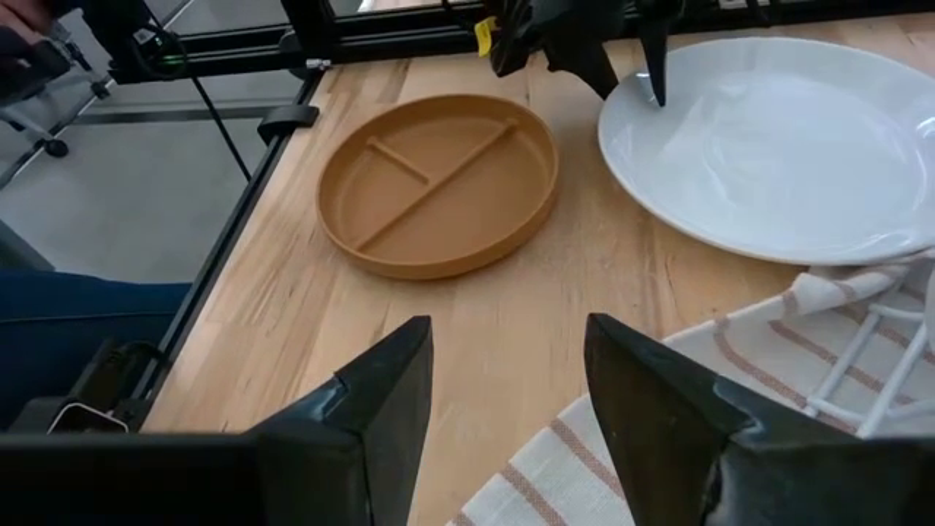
> how far in front of the tool tip is the white plate @ (780, 159), along the approach
[centimeters]
23.5
> Teleop check — nudging the hand 12 cm forward, would it still be short of the tan plate @ (436, 187)?
Yes.
> Left or right of the claw is the towel @ (775, 345)?
right
> Is the white plate @ (780, 159) located at the right of the gripper, in this picture?
Yes.
> how far is the tan plate @ (436, 187) off the gripper centerline, left or right? [centimeters] Positive means left.
3.8
> How far is the towel @ (775, 345) from where the picture was taken? [centimeters]
24.6
